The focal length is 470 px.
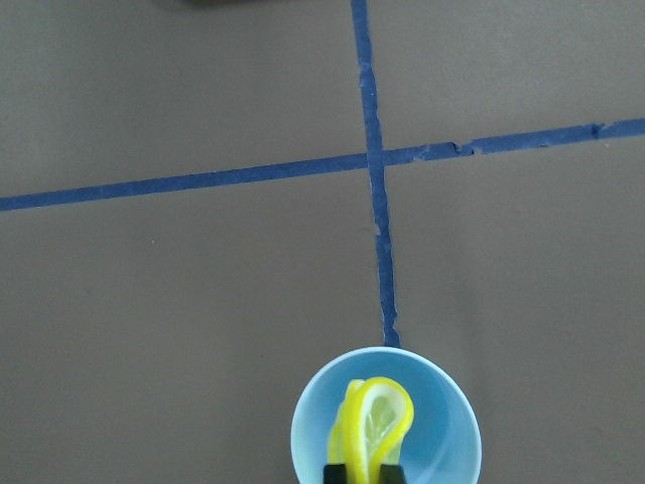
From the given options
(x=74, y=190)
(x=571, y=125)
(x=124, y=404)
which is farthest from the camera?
(x=74, y=190)

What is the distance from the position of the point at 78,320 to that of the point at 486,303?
25.9 cm

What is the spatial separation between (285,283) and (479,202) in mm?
126

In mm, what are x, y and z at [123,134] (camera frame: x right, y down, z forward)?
(-137, -72, 319)

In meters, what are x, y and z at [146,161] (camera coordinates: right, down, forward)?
(-0.119, -0.053, 0.313)

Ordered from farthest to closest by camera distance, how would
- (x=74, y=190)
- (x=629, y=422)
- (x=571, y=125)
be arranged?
(x=74, y=190) > (x=571, y=125) > (x=629, y=422)

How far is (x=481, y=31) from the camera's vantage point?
0.286 m

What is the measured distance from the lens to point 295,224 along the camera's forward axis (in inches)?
11.45

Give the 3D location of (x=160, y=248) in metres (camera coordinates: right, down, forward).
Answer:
(-0.106, 0.005, 0.304)

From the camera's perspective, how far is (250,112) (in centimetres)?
30.5

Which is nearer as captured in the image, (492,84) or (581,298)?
(581,298)

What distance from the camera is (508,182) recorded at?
10.72 inches

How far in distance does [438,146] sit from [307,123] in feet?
0.273

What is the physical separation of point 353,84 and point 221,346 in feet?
0.605

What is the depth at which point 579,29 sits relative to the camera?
276 mm

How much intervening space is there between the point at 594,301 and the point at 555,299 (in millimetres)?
20

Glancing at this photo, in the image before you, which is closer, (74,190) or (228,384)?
(228,384)

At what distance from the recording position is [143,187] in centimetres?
31.2

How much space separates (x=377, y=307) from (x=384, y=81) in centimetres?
14.0

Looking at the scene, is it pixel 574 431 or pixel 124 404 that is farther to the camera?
pixel 124 404

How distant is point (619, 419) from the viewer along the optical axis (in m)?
0.248

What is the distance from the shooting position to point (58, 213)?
320mm

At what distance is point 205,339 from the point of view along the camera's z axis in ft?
0.958
